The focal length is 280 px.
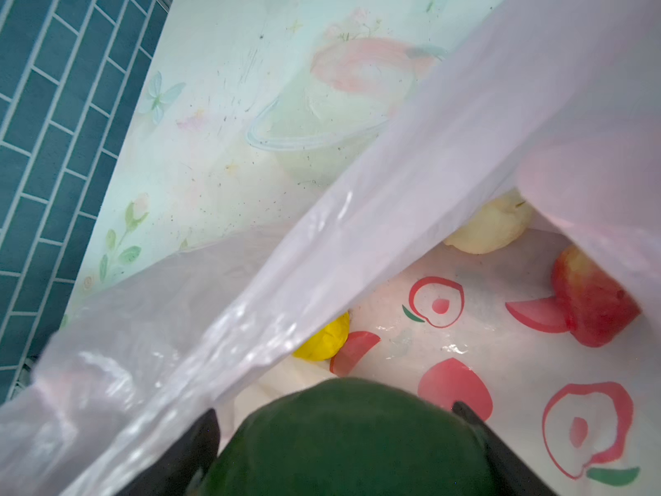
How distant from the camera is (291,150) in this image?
379mm

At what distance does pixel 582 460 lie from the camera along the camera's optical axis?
0.667ft

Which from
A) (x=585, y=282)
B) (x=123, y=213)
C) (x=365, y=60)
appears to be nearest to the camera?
(x=585, y=282)

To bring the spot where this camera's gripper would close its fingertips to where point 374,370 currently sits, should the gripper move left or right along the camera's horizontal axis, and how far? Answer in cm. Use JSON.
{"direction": "right", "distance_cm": 4.5}

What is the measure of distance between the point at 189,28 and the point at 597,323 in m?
0.717

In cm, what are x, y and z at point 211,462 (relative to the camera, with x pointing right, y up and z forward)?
(-3.7, -6.2, 8.3)

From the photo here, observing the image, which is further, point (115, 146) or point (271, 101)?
point (115, 146)

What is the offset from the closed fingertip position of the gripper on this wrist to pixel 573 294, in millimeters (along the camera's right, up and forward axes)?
(177, 22, 109)

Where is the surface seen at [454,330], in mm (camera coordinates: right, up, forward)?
(114, -72, 256)

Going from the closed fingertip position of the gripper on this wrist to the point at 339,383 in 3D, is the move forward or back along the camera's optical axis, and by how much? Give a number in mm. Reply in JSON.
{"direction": "back", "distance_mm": 20}

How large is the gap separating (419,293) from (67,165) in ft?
2.119

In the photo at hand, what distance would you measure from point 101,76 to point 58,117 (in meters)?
0.109

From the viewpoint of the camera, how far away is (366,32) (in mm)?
376

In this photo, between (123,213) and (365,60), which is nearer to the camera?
(365,60)

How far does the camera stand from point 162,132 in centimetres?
50.0

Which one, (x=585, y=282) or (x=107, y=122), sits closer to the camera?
(x=585, y=282)

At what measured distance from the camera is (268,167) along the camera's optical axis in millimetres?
388

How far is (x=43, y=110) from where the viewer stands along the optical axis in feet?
1.561

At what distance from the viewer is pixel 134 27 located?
1.900 ft

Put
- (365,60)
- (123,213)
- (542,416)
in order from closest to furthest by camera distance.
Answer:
(542,416)
(365,60)
(123,213)

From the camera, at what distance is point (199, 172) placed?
440 mm

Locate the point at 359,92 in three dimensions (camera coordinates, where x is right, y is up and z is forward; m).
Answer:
(0.037, 0.182, 0.358)

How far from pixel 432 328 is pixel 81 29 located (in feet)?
2.394

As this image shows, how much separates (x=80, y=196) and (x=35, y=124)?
0.122 metres

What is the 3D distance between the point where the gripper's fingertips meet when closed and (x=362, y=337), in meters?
0.198

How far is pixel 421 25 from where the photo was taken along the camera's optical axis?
0.347 m

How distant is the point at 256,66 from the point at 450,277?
0.410 meters
